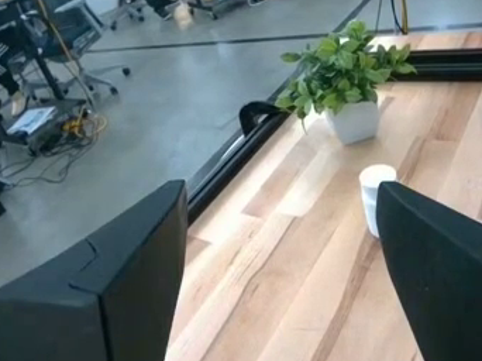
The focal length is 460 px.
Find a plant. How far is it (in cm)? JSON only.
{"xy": [345, 68], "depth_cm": 55.7}
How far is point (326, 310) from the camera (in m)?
0.425
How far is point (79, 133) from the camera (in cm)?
288.4
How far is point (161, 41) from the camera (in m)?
4.126
